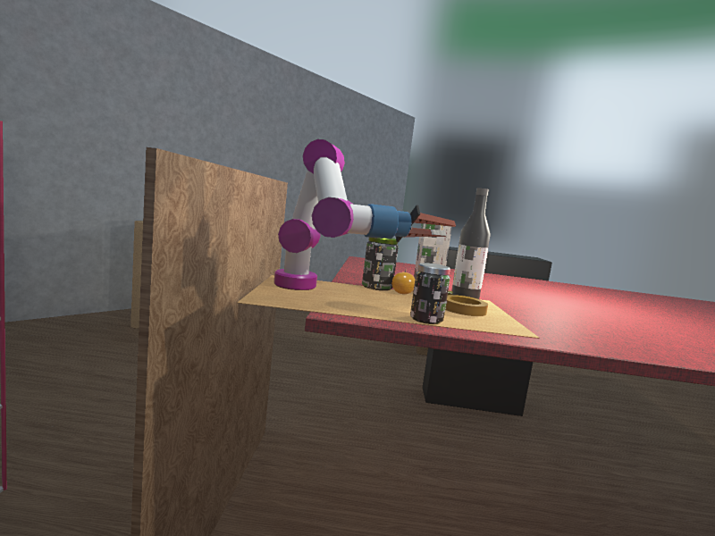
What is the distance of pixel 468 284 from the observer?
1076 mm

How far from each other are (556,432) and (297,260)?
2.015 m

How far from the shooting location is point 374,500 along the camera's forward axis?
5.194 feet

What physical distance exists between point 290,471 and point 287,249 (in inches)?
44.68

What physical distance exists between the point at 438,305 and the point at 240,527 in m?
1.118

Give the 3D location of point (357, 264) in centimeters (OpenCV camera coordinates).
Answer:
(-0.2, -1.2, 155.4)

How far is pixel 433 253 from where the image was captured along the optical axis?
109.2 centimetres

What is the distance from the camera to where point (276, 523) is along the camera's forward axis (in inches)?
55.86

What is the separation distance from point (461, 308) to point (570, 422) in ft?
6.433

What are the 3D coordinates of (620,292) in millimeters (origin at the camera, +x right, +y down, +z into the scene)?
(1064, 99, 1662)

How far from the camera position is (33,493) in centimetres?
142.0

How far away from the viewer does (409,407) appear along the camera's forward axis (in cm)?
236.6

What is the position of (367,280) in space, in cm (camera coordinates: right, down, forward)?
(2.8, 3.3, 111.5)

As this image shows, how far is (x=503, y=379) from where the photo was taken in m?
2.398

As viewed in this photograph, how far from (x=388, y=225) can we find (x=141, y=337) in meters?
0.541

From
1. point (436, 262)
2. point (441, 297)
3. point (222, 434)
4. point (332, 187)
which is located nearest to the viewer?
point (441, 297)

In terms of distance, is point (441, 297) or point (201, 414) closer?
point (441, 297)

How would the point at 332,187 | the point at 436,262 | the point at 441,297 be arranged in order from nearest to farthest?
the point at 441,297
the point at 332,187
the point at 436,262

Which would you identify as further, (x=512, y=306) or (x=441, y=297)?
(x=512, y=306)

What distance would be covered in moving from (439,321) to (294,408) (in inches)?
62.69

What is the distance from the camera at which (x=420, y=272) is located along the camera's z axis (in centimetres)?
83.6

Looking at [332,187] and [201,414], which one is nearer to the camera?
[332,187]

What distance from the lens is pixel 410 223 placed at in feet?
2.948
